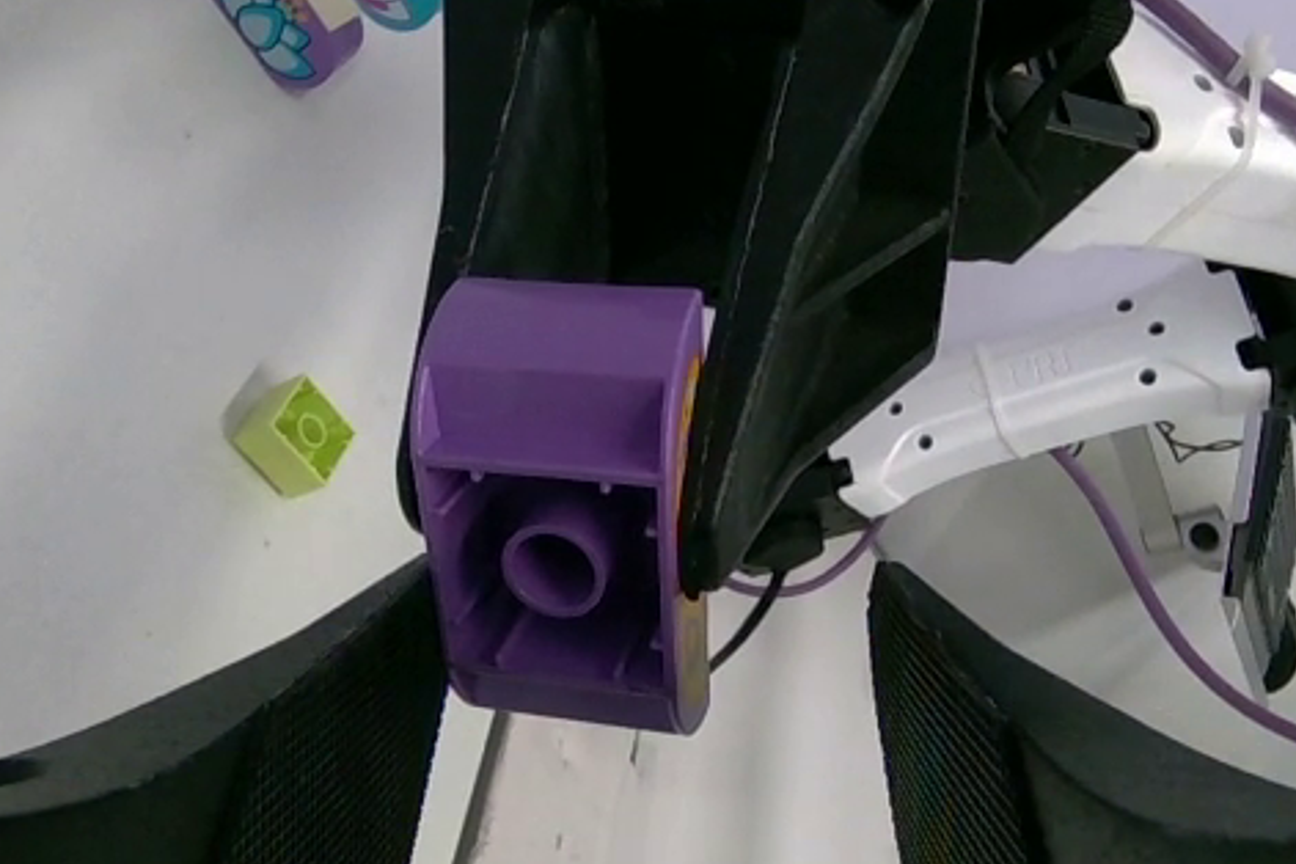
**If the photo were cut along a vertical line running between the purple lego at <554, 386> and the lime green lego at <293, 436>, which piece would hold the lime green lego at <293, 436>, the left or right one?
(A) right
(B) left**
B

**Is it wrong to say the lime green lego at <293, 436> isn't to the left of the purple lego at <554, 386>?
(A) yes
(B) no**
A

